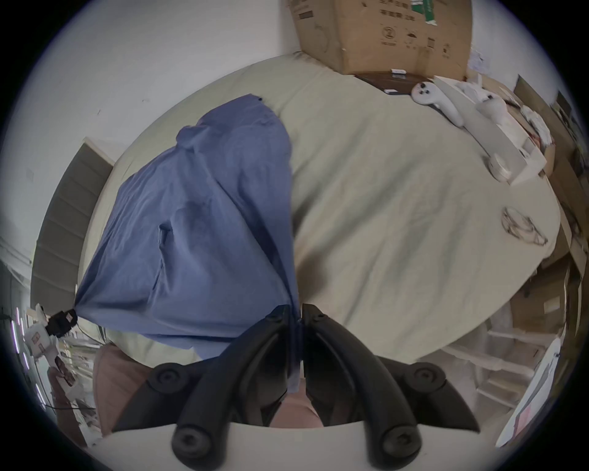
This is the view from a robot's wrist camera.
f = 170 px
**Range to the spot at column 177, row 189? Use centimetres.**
The spot at column 177, row 189 has a depth from the camera of 26.5 centimetres.

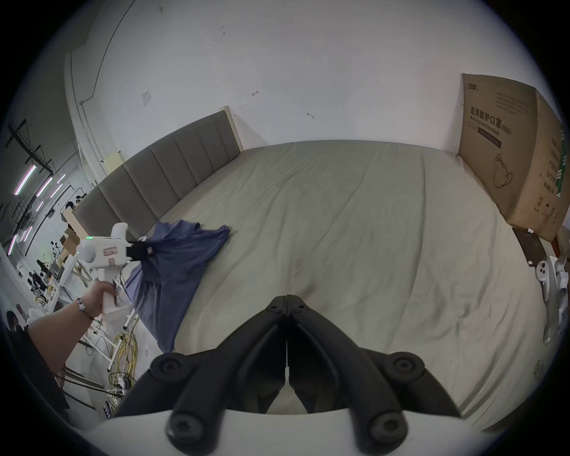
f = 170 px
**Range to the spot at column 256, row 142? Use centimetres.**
The spot at column 256, row 142 has a depth from the camera of 114.7 centimetres.

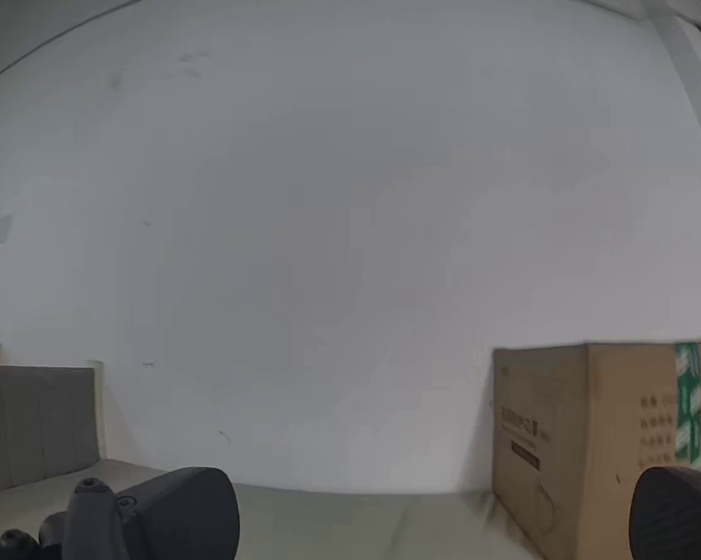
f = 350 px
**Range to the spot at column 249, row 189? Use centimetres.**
The spot at column 249, row 189 has a depth from the camera of 135.4 centimetres.

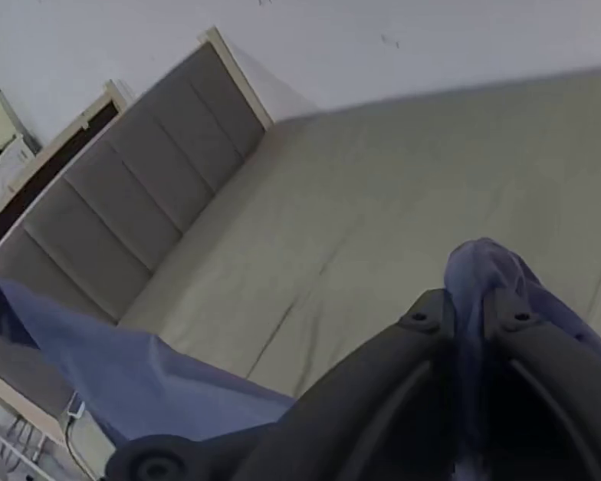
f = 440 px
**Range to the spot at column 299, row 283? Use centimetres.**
The spot at column 299, row 283 has a depth from the camera of 86.4 centimetres.

